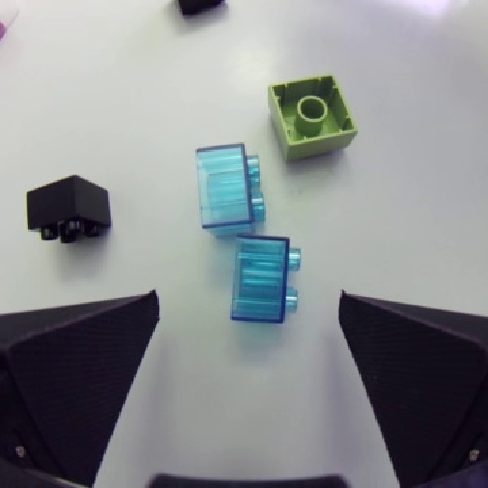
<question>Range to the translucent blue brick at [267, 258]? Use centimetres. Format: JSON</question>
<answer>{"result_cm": 11.2}</answer>
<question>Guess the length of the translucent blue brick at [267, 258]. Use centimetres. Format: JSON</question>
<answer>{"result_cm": 3.1}</answer>
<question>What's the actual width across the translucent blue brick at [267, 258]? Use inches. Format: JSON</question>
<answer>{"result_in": 0.7}</answer>
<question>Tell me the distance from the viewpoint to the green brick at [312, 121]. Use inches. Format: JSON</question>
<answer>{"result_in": 4.9}</answer>
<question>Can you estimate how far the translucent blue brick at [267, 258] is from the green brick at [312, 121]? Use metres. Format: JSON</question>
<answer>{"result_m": 0.061}</answer>
